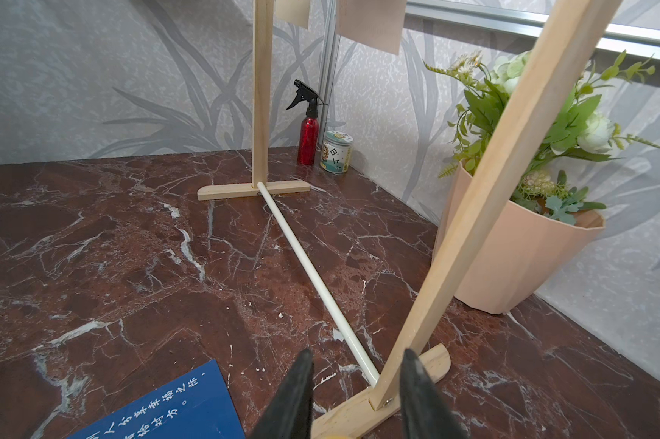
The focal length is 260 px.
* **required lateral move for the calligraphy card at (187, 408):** left
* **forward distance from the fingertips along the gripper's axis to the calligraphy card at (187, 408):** 0.068 m
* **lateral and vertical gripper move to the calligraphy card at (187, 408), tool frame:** 0.151 m left / 0.161 m down
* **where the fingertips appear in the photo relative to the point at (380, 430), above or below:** above
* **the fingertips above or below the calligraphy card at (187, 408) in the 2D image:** above
